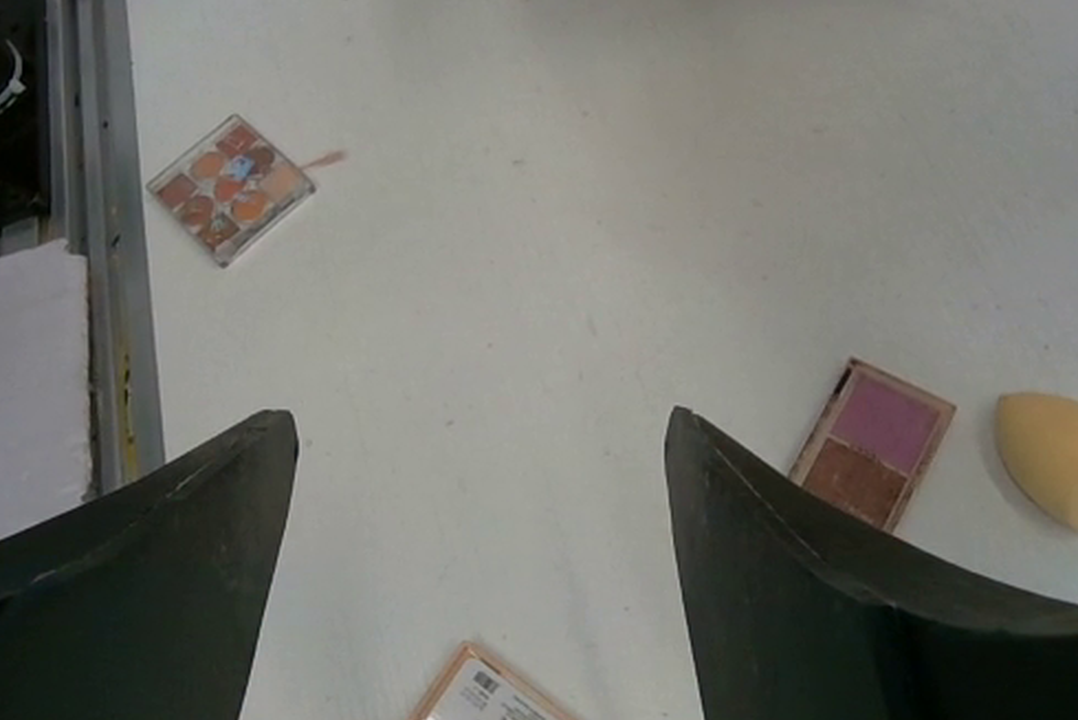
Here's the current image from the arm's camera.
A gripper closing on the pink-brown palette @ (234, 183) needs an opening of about 6.4 centimetres.
